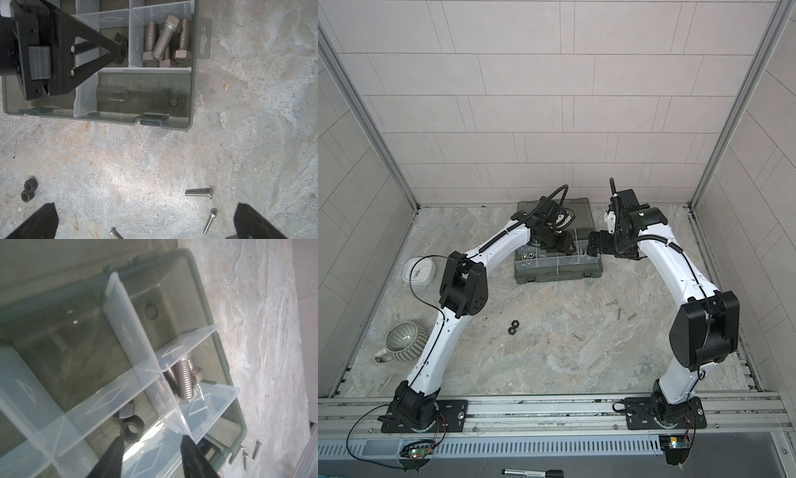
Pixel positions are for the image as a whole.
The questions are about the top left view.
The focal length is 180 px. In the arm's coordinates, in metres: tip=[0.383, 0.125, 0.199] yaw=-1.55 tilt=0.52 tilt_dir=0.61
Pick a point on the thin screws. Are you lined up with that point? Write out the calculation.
Thin screws: at (210, 220)
Spot straight below the gripper: (179, 140)
Offset right in the image ≈ 0.045 m
Offset up in the image ≈ -0.104 m
Image right, in the arm's axes = (cos(yaw), sin(yaw)) = (cos(-1.55), sin(-1.55)) = (0.021, -1.000)
Image up, in the arm's axes = (-sin(yaw), cos(yaw)) = (1.000, 0.021)
Move = offset right × image right + offset up × image up = 0.045 × (0.021, -1.000) + (-0.104) × (1.000, 0.021) = (-0.103, -0.047) m
Target = tip + move = (0.383, 0.125) + (-0.103, -0.047) = (0.280, 0.078) m
Distance to move = √((-0.103)² + (-0.047)²) = 0.113 m
Lined up (within 0.02 m)? 0.113 ≥ 0.02, so no
